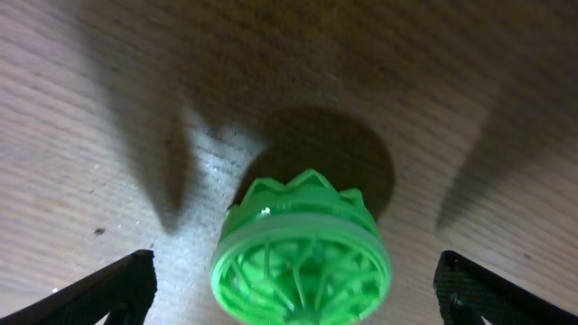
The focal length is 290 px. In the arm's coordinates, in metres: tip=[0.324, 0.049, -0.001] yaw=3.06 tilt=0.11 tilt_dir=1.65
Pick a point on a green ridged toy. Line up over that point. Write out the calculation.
Green ridged toy: pixel (302, 267)
Spot straight below the gripper: (288, 266)
Error right in the picture ≈ 0.003 m
Error up in the picture ≈ 0.016 m
Picture right, in the arm's axes = (cos(yaw), sin(yaw)) = (cos(3.06), sin(3.06)) = (-0.997, 0.082)
Picture up, in the arm's axes = (-sin(yaw), cos(yaw)) = (-0.082, -0.997)
Move = error right × picture right + error up × picture up = 0.003 × (-0.997, 0.082) + 0.016 × (-0.082, -0.997) = (-0.004, -0.016) m
New position = tip + move = (0.324, 0.049) + (-0.004, -0.016) = (0.320, 0.033) m
Distance to move = √((-0.004)² + (-0.016)²) = 0.016 m
Lined up before moving (within 0.02 m)? 0.016 < 0.02, so yes
